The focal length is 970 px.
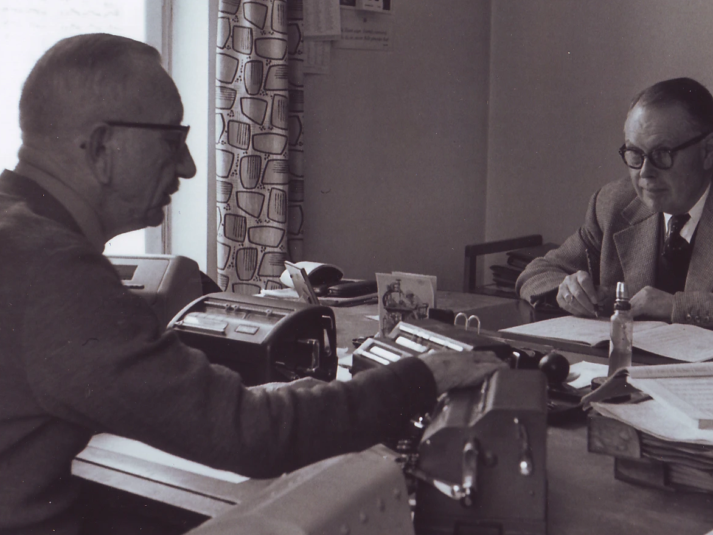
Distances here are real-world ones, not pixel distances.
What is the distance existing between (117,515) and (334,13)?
271cm

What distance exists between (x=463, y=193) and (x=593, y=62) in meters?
0.84

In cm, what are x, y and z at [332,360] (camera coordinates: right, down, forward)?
(-4, 16, 171)

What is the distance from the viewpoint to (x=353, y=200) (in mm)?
4005

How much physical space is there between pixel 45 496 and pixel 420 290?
95 cm

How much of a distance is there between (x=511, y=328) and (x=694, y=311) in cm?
43

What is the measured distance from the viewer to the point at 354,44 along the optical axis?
3.88m

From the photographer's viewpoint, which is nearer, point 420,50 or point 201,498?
point 201,498

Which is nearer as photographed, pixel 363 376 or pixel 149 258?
pixel 363 376

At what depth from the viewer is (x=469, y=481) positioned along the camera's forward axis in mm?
1114

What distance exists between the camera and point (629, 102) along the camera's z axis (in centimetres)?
407

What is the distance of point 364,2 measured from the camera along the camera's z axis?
152 inches

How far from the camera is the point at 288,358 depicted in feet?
5.39

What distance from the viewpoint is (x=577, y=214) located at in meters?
4.31

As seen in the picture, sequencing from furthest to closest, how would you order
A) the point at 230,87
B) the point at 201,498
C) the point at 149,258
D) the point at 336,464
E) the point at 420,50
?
the point at 420,50, the point at 230,87, the point at 149,258, the point at 201,498, the point at 336,464

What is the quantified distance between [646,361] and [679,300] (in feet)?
1.38

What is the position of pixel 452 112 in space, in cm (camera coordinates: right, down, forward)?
(44, -71, 441)

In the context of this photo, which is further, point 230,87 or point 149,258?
point 230,87

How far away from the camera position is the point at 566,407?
62.1 inches

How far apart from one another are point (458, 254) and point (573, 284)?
2156 millimetres

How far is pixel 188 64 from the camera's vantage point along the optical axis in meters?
3.51

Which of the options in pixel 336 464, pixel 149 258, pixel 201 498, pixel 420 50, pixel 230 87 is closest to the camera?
pixel 336 464

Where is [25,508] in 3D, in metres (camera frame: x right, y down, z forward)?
(-0.40, 0.29, 1.20)
